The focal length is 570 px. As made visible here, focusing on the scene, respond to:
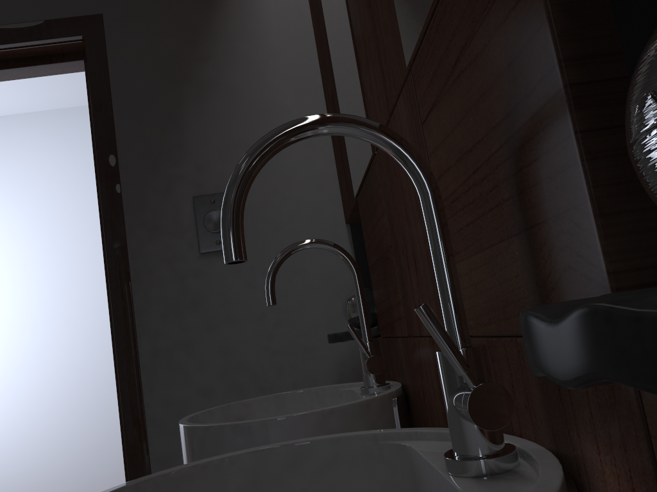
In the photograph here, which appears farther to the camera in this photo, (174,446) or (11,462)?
(11,462)

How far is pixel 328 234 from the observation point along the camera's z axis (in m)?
1.60

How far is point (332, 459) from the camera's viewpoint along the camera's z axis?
0.63 m

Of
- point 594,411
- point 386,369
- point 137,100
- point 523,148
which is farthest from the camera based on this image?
point 137,100

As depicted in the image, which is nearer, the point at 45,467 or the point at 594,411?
the point at 594,411

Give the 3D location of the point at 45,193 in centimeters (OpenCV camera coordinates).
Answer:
(-157, -29, 316)

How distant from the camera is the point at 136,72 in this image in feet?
5.40

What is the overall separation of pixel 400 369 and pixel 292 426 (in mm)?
276

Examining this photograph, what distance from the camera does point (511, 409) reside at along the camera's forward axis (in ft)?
1.35

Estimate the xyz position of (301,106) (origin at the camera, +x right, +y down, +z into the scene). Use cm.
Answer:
(-8, -41, 165)

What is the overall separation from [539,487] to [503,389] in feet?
0.25

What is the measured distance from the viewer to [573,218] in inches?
13.7

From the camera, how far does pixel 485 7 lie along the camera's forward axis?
432 millimetres

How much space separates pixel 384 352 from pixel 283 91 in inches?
33.3

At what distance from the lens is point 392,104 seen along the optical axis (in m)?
0.79

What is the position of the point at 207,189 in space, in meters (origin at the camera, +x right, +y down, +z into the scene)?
(-0.34, -0.16, 1.60)

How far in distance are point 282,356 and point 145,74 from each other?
90cm

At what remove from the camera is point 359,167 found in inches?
45.4

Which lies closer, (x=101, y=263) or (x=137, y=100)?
(x=137, y=100)

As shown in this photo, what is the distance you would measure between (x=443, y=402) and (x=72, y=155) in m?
3.01

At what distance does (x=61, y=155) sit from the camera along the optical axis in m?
3.20

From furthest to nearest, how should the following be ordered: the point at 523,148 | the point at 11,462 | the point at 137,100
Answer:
the point at 11,462 → the point at 137,100 → the point at 523,148

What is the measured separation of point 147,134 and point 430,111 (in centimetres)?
119
